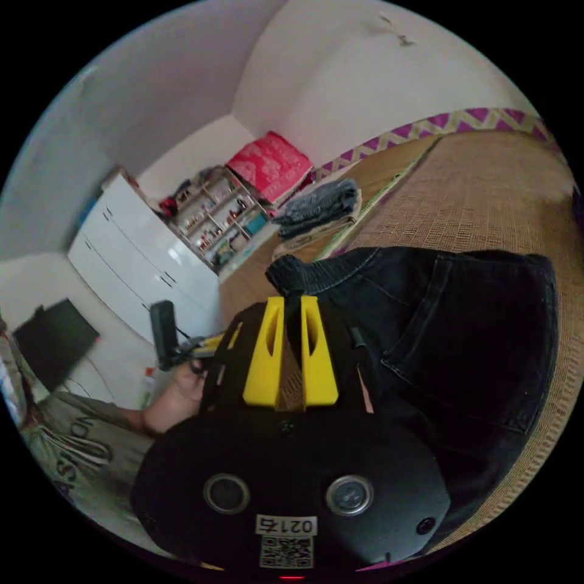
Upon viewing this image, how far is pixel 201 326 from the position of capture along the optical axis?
2564 mm

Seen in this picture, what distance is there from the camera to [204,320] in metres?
2.56

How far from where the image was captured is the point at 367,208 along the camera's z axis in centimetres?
69.9

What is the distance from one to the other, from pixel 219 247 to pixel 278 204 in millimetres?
1352

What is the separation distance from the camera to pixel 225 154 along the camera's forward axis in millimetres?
2336

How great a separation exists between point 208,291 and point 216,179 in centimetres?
206.7

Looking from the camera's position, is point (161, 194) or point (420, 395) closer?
point (420, 395)

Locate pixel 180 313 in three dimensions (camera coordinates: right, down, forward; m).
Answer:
(-1.748, 0.274, 2.363)

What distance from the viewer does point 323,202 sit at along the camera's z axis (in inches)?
26.97

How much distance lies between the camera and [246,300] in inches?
33.83

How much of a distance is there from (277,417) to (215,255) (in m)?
3.33

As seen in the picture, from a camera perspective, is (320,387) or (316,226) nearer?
(320,387)

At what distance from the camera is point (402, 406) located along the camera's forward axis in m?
0.19

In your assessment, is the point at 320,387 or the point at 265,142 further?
the point at 265,142

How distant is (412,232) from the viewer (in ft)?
1.39

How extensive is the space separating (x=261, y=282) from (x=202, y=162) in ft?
9.91

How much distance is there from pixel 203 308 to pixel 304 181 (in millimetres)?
2907

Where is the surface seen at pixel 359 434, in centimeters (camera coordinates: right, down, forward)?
(2.1, 4.4, 4.2)

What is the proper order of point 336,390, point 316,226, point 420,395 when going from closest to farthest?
1. point 336,390
2. point 420,395
3. point 316,226

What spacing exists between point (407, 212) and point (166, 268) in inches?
111.89

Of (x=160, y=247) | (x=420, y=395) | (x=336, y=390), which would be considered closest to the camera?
(x=336, y=390)

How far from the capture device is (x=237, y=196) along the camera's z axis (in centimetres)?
281.2

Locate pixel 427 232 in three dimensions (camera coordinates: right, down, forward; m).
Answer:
(0.391, -0.184, 0.382)
